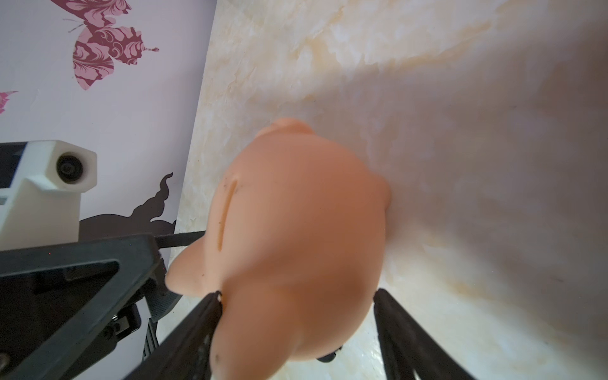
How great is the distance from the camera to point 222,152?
13.17 inches

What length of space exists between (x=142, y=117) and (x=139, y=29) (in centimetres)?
14.7

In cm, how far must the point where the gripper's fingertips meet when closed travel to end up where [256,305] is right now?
2.8

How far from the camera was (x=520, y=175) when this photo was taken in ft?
0.344

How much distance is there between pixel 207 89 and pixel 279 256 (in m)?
0.408

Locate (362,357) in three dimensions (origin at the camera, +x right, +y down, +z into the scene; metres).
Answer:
(0.047, 0.114, 0.149)

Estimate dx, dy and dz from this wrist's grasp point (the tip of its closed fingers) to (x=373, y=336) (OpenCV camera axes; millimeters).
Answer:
(52, 47, 50)

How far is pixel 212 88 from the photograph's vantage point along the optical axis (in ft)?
1.281

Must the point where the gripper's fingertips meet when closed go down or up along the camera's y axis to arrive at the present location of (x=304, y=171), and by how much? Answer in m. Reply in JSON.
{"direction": "up", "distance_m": 0.055}

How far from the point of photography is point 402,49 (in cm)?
15.3

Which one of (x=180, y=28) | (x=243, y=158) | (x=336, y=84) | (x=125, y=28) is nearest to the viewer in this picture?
(x=243, y=158)

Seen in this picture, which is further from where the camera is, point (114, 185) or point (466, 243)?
point (114, 185)

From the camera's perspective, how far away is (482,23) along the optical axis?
122mm

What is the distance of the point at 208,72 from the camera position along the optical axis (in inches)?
16.16

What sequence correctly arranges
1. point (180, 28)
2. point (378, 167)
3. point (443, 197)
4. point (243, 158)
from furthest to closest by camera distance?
point (180, 28)
point (378, 167)
point (443, 197)
point (243, 158)

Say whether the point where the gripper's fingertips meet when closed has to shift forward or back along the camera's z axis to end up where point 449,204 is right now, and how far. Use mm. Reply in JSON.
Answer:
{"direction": "forward", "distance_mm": 28}

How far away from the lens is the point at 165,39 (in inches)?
16.54

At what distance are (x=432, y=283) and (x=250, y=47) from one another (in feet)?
1.088

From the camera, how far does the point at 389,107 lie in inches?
6.10

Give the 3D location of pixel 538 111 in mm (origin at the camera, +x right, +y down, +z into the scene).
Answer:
(118, -32, 103)

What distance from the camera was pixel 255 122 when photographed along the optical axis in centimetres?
27.7

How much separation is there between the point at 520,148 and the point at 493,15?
0.240 feet

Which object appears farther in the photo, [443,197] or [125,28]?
[125,28]

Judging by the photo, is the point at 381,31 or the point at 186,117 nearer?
the point at 381,31

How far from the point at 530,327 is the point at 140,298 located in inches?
9.76

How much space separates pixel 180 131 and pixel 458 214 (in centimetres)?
50.9

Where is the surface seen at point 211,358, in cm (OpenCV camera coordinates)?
(-2.7, 5.4, 7.0)
